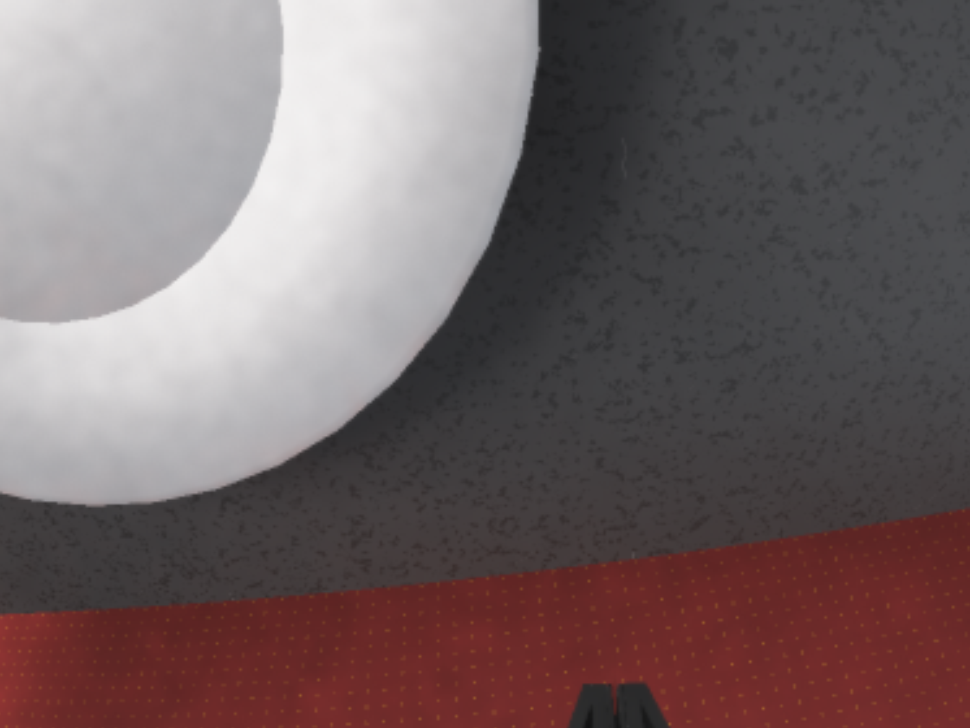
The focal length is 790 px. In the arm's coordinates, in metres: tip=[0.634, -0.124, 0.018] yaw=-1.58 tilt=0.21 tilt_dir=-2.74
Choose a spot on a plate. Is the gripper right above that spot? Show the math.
Plate: at (131, 131)
Spot straight below the gripper: (561, 369)
Offset right in the picture: about -0.101 m
Offset up in the picture: about 0.082 m
Picture right, in the arm's axes = (cos(yaw), sin(yaw)) = (cos(-1.58), sin(-1.58)) = (-0.009, -1.000)
Picture up, in the arm's axes = (-sin(yaw), cos(yaw)) = (1.000, -0.009)
Move = offset right * picture right + offset up * picture up = -0.101 * (-0.009, -1.000) + 0.082 * (1.000, -0.009) = (0.083, 0.100) m
New position = tip + move = (0.634, -0.124) + (0.083, 0.100) = (0.717, -0.024) m
Distance to move = sqrt(0.083^2 + 0.100^2) = 0.130 m
Lined up (within 0.02 m)? 0.130 >= 0.02, so no
